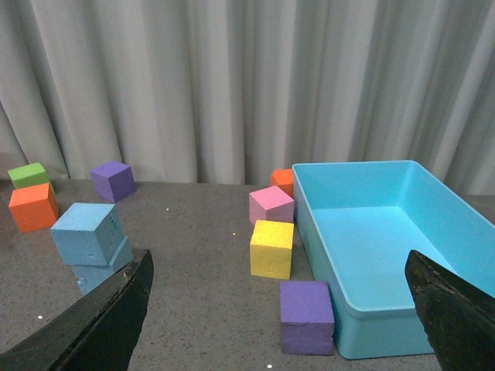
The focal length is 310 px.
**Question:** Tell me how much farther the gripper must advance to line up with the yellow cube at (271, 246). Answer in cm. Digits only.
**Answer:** 25.4

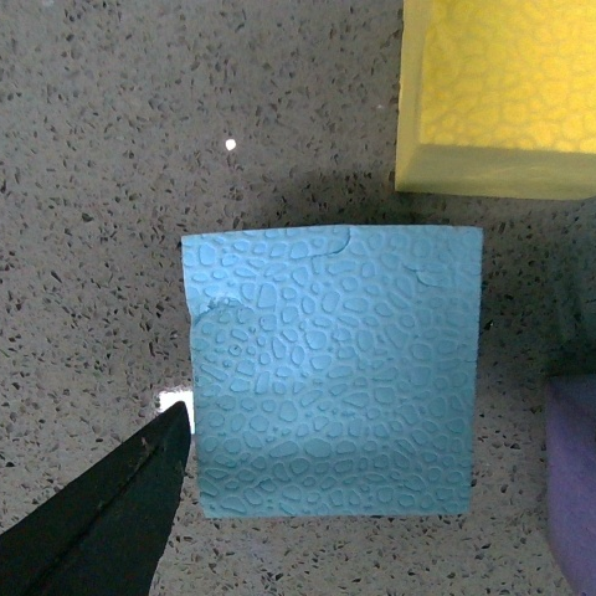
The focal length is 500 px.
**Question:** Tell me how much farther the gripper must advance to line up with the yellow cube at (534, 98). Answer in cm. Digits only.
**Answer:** 1.3

